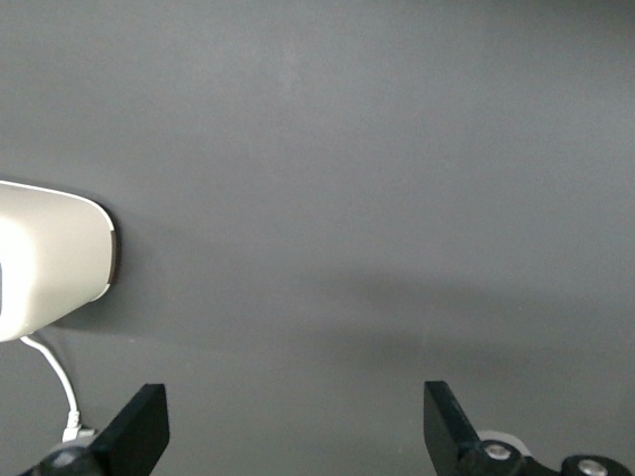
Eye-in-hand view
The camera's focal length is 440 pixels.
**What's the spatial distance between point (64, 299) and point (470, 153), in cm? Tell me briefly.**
Point (470, 153) lies at a distance from point (64, 299) of about 47.8 cm.

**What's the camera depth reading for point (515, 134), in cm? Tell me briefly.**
Point (515, 134) appears at a camera distance of 50.2 cm.

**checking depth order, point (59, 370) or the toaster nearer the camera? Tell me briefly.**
Weighing point (59, 370) against the toaster for camera distance, the nearer is the toaster.

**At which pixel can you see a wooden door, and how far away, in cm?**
I can't see the wooden door here.

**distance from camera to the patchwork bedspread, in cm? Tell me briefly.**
I can't tell, because I don't see any patchwork bedspread.

